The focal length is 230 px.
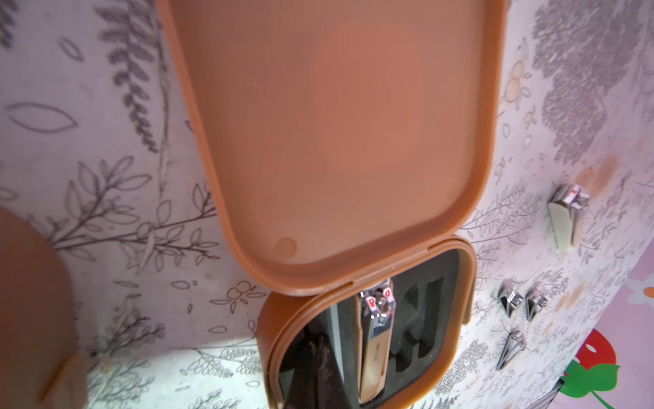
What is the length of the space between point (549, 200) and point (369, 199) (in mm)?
167

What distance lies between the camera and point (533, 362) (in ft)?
1.00

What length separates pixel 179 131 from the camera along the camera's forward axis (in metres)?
0.06

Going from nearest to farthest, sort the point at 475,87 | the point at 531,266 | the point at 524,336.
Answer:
1. the point at 475,87
2. the point at 531,266
3. the point at 524,336

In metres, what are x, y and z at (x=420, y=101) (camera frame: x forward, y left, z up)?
(0.075, -0.033, 0.034)

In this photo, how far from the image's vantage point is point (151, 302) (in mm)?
70

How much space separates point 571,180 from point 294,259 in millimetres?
213

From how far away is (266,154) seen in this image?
6.2cm

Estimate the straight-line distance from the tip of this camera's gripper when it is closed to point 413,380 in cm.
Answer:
7.3

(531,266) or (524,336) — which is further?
(524,336)

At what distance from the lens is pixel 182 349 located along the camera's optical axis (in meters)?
0.08

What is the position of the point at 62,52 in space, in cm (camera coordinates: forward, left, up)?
(4.6, 5.2, 3.0)

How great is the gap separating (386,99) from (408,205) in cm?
3.5

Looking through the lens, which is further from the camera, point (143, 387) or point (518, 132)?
point (518, 132)

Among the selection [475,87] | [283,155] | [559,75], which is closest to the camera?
[283,155]

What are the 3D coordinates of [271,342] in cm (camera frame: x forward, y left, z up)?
(7.7, 1.6, -4.1)

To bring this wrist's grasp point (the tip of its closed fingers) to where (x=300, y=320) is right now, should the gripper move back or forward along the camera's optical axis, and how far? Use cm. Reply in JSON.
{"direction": "back", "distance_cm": 1.9}

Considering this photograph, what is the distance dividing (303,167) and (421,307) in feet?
0.30

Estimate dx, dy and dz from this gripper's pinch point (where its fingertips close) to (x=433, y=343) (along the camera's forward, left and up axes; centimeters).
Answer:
(2.5, -6.1, -1.5)

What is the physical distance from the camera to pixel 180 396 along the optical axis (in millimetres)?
86

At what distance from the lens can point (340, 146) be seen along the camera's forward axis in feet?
0.22

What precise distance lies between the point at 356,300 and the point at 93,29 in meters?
0.10

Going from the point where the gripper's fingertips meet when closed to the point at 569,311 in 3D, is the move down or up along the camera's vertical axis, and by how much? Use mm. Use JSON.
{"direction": "down", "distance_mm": 67}

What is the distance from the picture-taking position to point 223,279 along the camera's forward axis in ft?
0.25

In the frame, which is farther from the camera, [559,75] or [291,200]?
[559,75]

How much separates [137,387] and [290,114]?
98 millimetres

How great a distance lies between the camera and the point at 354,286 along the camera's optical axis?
0.264ft
